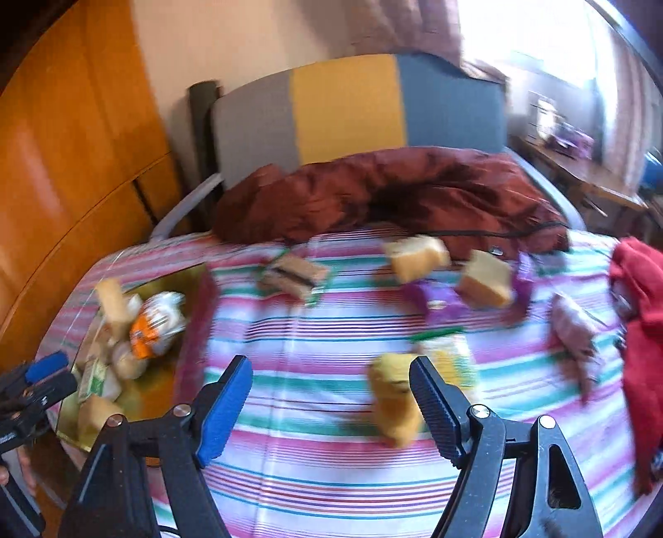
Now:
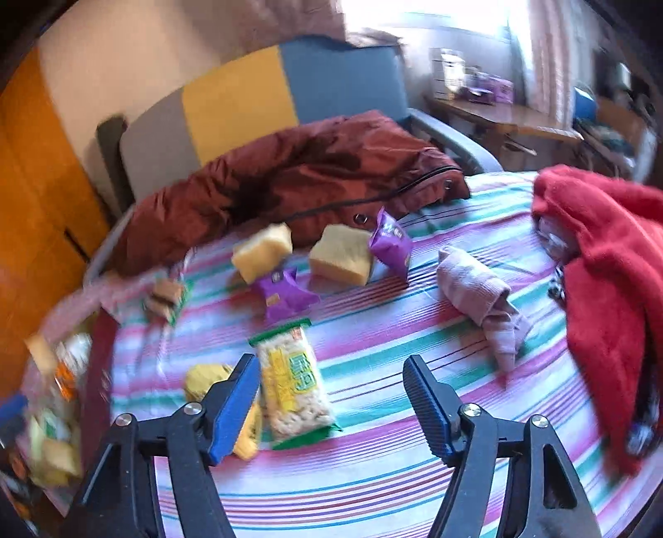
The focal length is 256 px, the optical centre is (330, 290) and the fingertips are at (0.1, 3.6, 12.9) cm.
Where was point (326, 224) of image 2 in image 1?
[470, 248]
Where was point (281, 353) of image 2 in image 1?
[446, 353]
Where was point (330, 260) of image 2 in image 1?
[485, 282]
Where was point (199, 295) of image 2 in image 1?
[340, 283]
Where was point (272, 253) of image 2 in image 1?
[432, 263]
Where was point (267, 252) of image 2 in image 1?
[429, 260]
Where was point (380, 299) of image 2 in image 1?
[510, 322]
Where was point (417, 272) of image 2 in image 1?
[534, 305]
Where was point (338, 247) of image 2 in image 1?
[489, 272]
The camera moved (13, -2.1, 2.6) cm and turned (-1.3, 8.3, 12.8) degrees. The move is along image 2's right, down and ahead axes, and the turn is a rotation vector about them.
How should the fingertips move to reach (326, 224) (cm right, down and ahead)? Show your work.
Match in image 1: (470, 248)
Lens distortion: too large to triangulate
Depth ≈ 31.1 cm
Right of the camera ≈ -0.4 cm
Down from the camera ≈ -8.2 cm
Offset = (right, down, depth) - fingertips = (-0.4, -8.2, 31.1) - (0.1, 3.6, 12.9) = (-0.5, -11.8, 18.2) cm
Between the fingers? no
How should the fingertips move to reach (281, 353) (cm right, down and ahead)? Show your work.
Match in image 1: (446, 353)
Lens distortion: too large to triangulate
Depth ≈ 21.2 cm
Right of the camera ≈ -4.1 cm
Down from the camera ≈ 5.4 cm
Offset = (right, down, depth) - fingertips = (-4.1, 5.4, 21.2) - (0.1, 3.6, 12.9) = (-4.2, 1.8, 8.3) cm
Between the fingers? no
